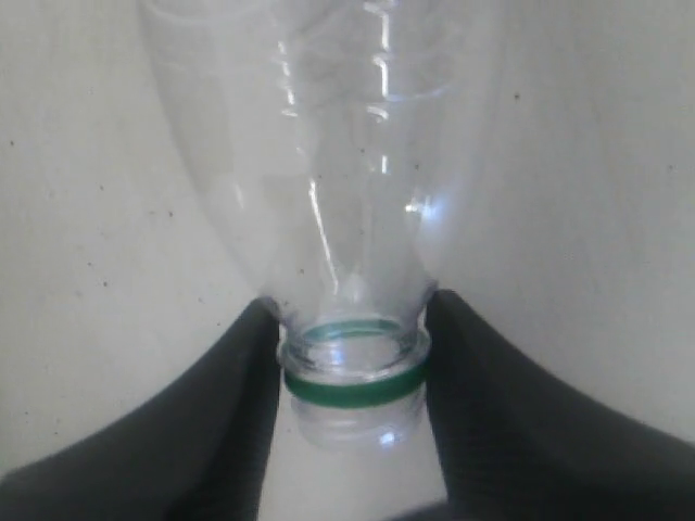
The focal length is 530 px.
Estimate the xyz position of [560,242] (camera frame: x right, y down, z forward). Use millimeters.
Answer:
(50, 1, 125)

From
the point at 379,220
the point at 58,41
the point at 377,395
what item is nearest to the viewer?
the point at 377,395

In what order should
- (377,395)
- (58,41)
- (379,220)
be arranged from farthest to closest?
(58,41), (379,220), (377,395)

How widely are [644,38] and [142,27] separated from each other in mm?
136

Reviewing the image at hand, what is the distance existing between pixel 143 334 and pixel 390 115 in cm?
11.5

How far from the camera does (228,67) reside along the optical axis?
0.529 feet

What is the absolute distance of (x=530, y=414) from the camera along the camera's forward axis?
76 mm

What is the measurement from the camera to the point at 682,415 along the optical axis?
12.2 cm

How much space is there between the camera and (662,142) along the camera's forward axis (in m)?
0.113

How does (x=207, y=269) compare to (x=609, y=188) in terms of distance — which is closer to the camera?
(x=609, y=188)

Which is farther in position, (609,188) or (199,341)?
(199,341)

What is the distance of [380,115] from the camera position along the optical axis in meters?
0.146

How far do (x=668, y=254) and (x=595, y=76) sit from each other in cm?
4.1

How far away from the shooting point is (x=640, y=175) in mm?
115

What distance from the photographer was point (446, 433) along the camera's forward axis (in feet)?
0.359

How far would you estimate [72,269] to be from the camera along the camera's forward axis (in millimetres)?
196

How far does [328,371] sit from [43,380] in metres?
0.160

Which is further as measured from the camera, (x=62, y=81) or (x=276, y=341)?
(x=62, y=81)

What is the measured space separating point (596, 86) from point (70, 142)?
0.536 ft

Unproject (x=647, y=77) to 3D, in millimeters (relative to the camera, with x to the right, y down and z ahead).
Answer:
(62, -33, 112)

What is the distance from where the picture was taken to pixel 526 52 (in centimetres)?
12.0

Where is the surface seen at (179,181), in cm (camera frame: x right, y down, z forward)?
(-5.3, -1.7, 17.0)

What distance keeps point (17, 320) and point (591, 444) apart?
0.218 meters
